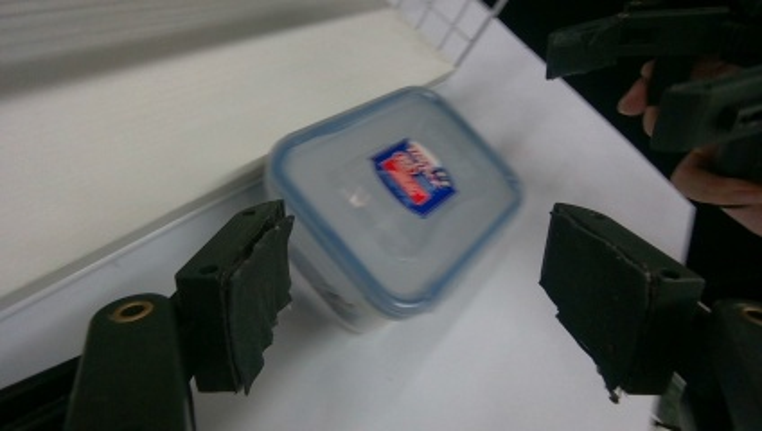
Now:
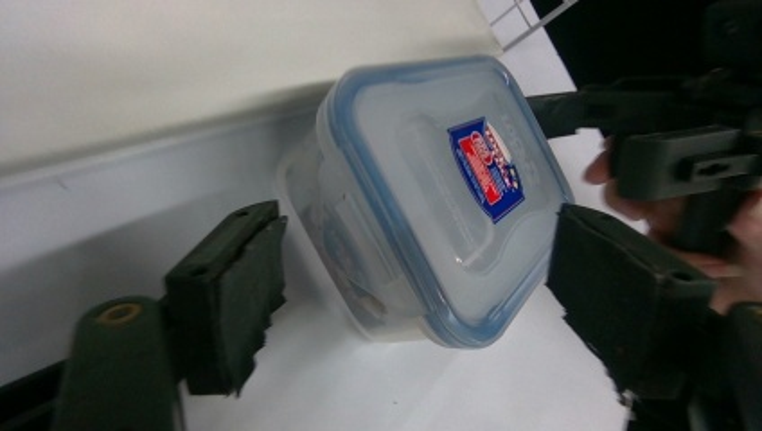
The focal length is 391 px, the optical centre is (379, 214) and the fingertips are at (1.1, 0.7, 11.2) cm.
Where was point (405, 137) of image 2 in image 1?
[332, 174]
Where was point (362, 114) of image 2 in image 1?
[292, 168]
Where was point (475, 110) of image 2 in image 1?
[399, 134]
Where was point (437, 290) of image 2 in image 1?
[371, 280]
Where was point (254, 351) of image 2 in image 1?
[262, 348]
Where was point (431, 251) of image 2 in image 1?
[362, 254]
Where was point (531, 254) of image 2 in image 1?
[471, 235]
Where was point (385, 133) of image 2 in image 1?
[314, 176]
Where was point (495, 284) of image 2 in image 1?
[430, 264]
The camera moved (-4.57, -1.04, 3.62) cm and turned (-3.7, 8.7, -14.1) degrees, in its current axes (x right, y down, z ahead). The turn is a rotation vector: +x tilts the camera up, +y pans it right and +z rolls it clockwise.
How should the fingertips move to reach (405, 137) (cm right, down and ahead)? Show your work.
Match in image 1: (332, 174)
Lens distortion: small
With the camera's turn undone = (332, 174) rotated by (3.7, -8.7, 14.1) degrees = (285, 129)
Shift in x = 285 − 405 = -120 px
Pixels from centre = 285 − 379 = -94 px
Depth = (focal length × move right − pixels from centre × move ahead) / shift = (391 × (-4.57) − (-94) × 3.62) / (-120) = (-1786.87 − (-340.28)) / (-120) = -1446.59 / (-120) = 12.1 cm
Right of the camera = (x − centre x) × depth / focal length = (405 − 379) × 12.1 / 391 = 0.8 cm
Down from the camera = (y − centre y) × depth / focal length = (137 − 214) × 12.1 / 391 = -2.4 cm
Offset = (right, down, depth) − fingertips = (0.8, -2.4, 12.1) − (1.1, 0.7, 11.2) = (-0.3, -3.1, 0.9) cm
Would the fingertips close on that exact spot? no
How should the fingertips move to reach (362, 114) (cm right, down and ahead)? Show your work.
Match in image 1: (292, 168)
Lens distortion: small
With the camera's turn undone = (292, 168) rotated by (3.7, -8.7, 14.1) degrees = (244, 111)
Shift in x = 244 − 362 = -118 px
Pixels from centre = 244 − 379 = -135 px
Depth = (focal length × move right − pixels from centre × move ahead) / shift = (391 × (-4.57) − (-135) × 3.62) / (-118) = (-1786.87 − (-488.7)) / (-118) = -1298.17 / (-118) = 11.0 cm
Right of the camera = (x − centre x) × depth / focal length = (362 − 379) × 11.0 / 391 = -0.5 cm
Down from the camera = (y − centre y) × depth / focal length = (114 − 214) × 11.0 / 391 = -2.8 cm
Offset = (right, down, depth) − fingertips = (-0.5, -2.8, 11.0) − (1.1, 0.7, 11.2) = (-1.6, -3.5, -0.2) cm
Would the fingertips close on that exact spot? no
